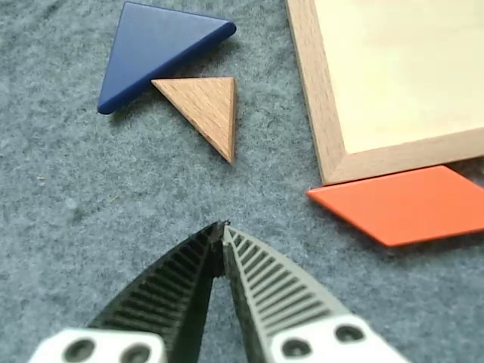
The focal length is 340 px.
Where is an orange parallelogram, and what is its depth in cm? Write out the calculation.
Position in the image: (401, 208)
Endpoints: (392, 174), (405, 244)
Size in pixels = √((405 − 392)² + (244 − 174)²) = 71 px
True size ≈ 2.4 cm
Depth = focal length × true size ÷ size in pixels = 340 × 2.4 ÷ 71 = 11.5 cm
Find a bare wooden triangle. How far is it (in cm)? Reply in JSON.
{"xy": [204, 110], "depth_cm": 13.2}
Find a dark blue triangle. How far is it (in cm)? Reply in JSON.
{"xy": [155, 45], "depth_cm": 13.7}
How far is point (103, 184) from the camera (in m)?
0.146
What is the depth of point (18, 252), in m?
0.149
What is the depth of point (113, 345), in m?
0.071
